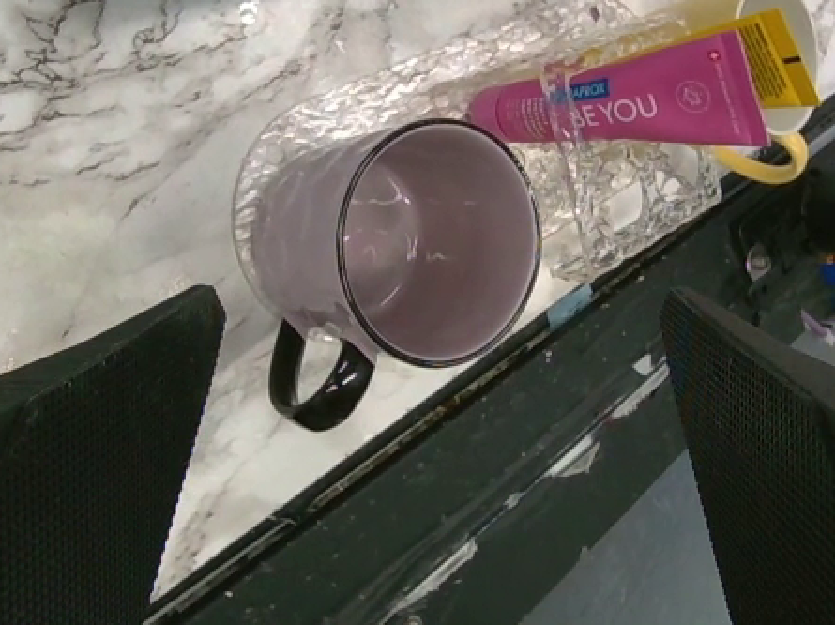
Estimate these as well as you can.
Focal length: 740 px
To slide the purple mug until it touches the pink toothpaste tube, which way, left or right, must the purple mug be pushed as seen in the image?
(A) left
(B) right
B
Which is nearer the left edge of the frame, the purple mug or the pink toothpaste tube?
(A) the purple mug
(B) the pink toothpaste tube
A
